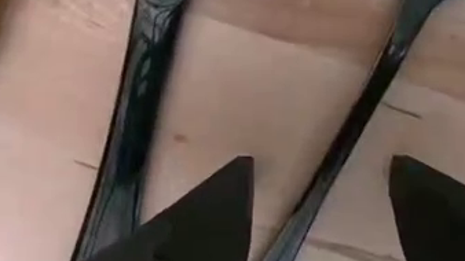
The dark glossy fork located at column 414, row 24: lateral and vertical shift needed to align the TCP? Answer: 2.1 centimetres right, then 3.5 centimetres up
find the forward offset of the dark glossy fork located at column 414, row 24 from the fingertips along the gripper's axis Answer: 0.7 centimetres
